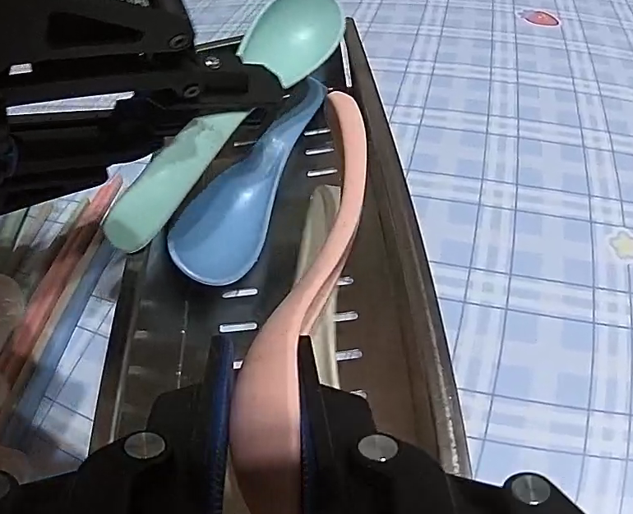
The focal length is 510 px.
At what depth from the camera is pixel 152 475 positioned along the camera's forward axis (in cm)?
7.3

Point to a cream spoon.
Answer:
(327, 332)

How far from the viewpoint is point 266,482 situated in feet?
0.302

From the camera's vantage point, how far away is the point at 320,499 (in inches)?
2.90

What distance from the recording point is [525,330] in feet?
0.561

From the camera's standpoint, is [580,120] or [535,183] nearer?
[535,183]

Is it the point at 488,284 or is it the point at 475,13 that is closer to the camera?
the point at 488,284

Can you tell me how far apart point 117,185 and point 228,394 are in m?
0.183

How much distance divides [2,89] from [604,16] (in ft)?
1.279

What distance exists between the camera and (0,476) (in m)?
0.064

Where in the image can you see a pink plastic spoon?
(334, 249)

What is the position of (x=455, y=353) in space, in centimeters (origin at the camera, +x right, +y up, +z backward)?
(4.9, -3.4, -17.0)

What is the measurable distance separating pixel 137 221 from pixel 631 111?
0.852 ft

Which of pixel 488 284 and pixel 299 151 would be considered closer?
pixel 488 284

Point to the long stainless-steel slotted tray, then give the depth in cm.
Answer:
(413, 249), 14.9 cm

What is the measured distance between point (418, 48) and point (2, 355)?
0.292 m

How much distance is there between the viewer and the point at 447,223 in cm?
20.7

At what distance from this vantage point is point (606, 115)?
9.32 inches

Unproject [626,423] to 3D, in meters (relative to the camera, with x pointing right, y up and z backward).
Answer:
(0.106, -0.057, -0.141)

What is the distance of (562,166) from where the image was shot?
0.218 metres
